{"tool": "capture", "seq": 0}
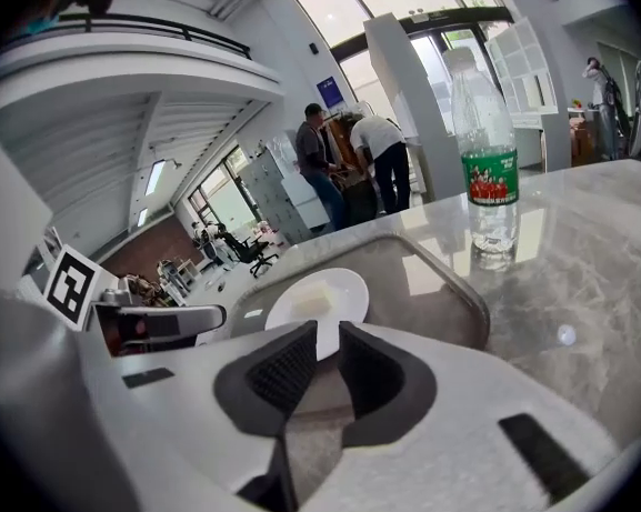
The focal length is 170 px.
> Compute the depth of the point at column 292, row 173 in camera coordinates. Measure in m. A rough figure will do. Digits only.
2.4
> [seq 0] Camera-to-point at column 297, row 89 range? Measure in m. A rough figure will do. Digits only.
1.9
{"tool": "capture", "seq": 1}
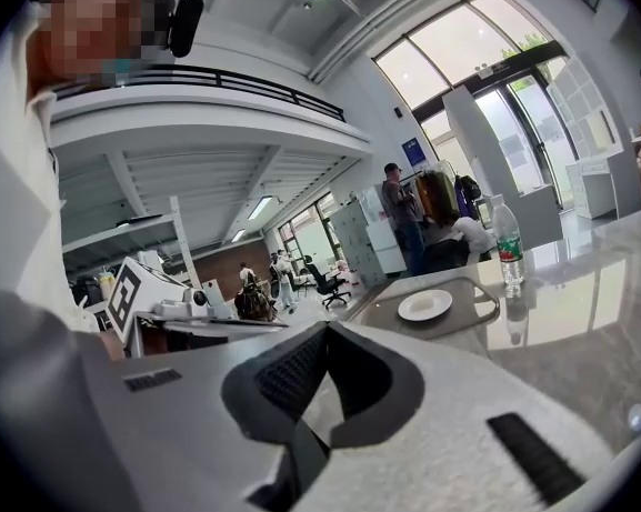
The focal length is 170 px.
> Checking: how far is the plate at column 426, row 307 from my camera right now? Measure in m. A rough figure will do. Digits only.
0.4
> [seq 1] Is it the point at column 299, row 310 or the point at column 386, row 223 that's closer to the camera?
point at column 386, row 223
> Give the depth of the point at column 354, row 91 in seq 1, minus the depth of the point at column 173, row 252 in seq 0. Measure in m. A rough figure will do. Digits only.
-1.8
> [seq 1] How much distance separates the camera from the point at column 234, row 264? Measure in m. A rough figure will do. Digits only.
5.2
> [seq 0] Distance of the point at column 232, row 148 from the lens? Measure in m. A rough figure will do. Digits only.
3.1
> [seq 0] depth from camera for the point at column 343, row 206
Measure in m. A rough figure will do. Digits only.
1.9
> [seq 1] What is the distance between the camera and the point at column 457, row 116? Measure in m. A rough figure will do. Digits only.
0.9
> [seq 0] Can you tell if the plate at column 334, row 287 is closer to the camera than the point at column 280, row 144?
Yep
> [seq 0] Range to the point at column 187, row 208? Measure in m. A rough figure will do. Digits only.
4.3
